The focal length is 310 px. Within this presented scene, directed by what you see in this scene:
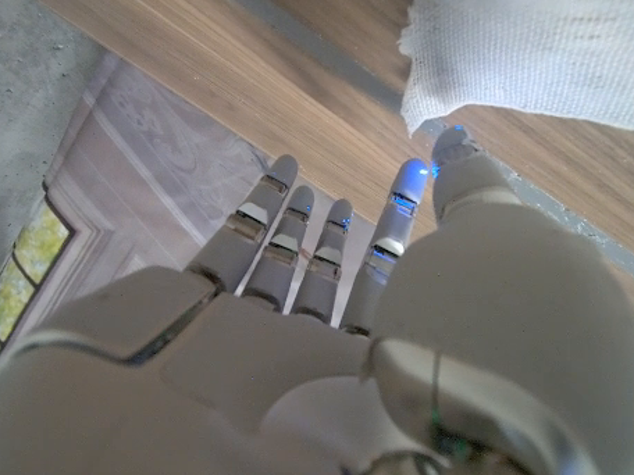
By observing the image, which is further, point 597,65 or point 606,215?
point 606,215

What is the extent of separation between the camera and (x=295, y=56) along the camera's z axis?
0.640 feet

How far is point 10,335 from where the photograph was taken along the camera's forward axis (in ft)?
1.27

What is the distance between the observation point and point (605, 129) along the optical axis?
0.12 m

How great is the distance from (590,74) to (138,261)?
0.44 meters

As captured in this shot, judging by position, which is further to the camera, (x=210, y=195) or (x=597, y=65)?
(x=210, y=195)

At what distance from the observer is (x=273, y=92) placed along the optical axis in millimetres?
255

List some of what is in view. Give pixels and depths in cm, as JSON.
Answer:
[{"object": "bandage", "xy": [556, 53], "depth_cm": 10.7}]

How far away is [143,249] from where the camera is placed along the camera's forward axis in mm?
397

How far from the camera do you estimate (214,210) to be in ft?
1.33

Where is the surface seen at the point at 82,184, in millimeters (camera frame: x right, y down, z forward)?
(-297, -62, 403)

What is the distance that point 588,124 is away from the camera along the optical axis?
0.407 ft

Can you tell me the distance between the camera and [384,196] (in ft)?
1.05

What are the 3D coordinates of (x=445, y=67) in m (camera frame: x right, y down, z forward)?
(0.057, -0.070, 0.137)

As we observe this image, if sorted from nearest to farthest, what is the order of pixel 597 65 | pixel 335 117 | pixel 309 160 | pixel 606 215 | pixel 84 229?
pixel 597 65 < pixel 606 215 < pixel 335 117 < pixel 309 160 < pixel 84 229

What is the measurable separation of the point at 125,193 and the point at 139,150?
0.177ft

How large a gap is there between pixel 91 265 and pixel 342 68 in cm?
38.5
